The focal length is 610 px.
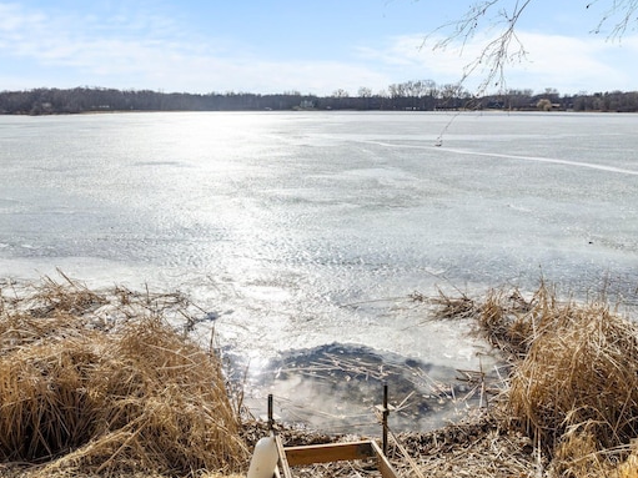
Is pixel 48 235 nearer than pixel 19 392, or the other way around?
pixel 19 392

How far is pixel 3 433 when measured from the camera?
312 cm

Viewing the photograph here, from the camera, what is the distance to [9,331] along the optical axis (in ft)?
13.3

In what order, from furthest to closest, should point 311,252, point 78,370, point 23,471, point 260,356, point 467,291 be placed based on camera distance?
1. point 311,252
2. point 467,291
3. point 260,356
4. point 78,370
5. point 23,471

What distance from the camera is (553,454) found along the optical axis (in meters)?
3.34

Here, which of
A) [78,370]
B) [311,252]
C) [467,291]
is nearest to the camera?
[78,370]

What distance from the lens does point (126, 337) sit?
145 inches

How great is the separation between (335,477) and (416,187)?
354 inches

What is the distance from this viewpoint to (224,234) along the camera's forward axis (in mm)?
7995

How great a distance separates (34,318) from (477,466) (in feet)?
10.8

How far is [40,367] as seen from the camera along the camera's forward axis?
3417 millimetres

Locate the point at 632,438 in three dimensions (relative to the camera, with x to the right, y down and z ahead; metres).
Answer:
(1.65, 1.05, 3.26)

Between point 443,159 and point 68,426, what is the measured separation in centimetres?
1456

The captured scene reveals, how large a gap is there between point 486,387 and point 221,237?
178 inches

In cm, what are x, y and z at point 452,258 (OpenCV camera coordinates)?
(149, 22, 684)

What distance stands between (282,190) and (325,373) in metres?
7.51

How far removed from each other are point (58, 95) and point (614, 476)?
82.2 meters

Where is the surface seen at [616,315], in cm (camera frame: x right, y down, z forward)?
(193, 49, 400)

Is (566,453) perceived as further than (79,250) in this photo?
No

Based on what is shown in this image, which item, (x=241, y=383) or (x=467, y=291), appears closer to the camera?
(x=241, y=383)

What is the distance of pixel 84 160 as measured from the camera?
56.3ft

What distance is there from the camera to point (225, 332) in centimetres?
484

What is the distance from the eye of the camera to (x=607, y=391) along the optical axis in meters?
3.48
